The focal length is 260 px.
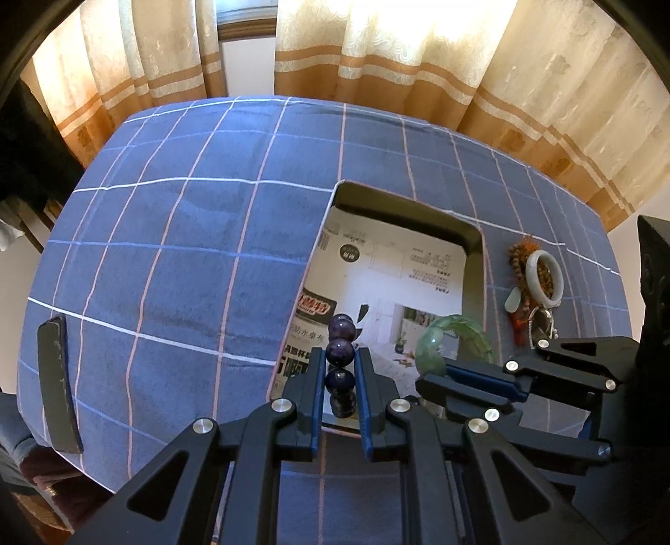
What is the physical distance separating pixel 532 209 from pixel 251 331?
17.53 inches

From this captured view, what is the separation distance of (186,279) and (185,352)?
2.68 inches

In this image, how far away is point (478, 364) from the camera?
0.395 ft

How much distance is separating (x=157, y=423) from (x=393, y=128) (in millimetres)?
462

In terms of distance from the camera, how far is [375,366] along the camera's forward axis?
8.21 inches

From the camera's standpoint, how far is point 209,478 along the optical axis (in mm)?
50

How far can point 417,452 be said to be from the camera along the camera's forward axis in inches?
2.26

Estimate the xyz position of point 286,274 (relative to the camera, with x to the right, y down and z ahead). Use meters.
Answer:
(-0.046, -0.012, 0.227)

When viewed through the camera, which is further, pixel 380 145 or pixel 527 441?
pixel 380 145

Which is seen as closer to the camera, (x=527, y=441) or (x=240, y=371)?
(x=527, y=441)

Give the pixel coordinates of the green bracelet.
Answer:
(456, 335)

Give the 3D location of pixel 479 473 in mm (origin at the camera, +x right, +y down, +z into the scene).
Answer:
(38, 49, 48)

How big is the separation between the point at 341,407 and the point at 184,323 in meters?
0.158

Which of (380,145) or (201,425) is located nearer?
(201,425)

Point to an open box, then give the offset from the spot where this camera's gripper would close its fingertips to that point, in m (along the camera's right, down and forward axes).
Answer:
[473, 268], offset (0.134, -0.055, 0.099)

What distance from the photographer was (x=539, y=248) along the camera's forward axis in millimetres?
293

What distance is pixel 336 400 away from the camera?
0.394 ft

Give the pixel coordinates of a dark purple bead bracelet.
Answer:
[341,350]

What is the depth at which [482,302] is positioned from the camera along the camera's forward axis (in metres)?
0.197

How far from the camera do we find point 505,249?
0.280 m
